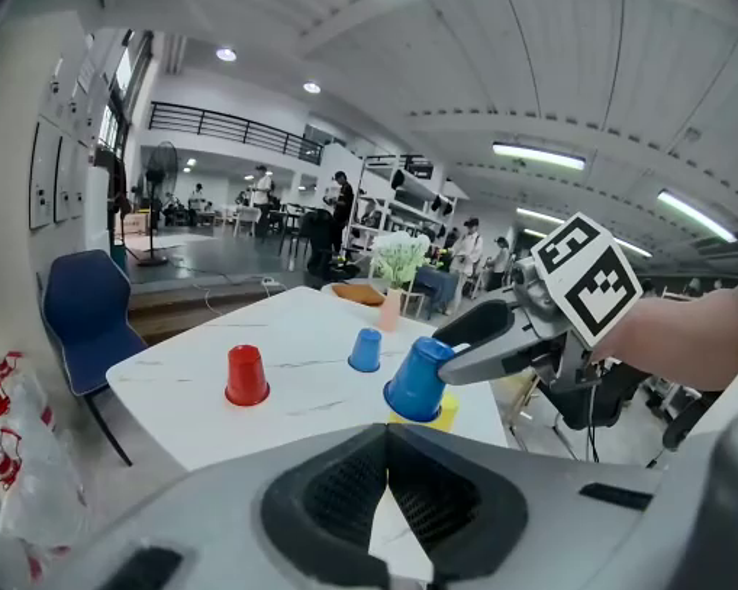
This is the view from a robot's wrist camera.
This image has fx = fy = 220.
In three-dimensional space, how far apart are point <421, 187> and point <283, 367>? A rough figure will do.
3.4 meters

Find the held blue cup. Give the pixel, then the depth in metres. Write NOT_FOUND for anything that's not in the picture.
<418, 380>, 0.2 meters

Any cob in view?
no

